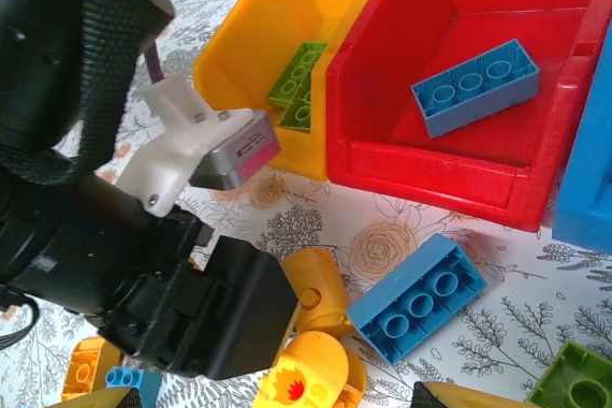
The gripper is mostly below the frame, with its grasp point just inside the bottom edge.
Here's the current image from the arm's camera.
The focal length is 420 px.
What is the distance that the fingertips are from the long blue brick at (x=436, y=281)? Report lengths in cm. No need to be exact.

14

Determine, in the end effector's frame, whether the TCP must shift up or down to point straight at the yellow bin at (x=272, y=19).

up

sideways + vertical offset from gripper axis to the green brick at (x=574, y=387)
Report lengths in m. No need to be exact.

0.12 right and 0.05 down

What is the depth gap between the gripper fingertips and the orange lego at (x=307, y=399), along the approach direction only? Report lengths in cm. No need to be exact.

8

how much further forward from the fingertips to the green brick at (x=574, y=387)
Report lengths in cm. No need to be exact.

6

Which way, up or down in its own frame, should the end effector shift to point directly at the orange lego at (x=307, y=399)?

down

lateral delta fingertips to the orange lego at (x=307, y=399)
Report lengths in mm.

17 right

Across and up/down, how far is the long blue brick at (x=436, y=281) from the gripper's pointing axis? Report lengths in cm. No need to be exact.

8 right and 3 down

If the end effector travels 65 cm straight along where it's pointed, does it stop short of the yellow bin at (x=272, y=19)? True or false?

False.

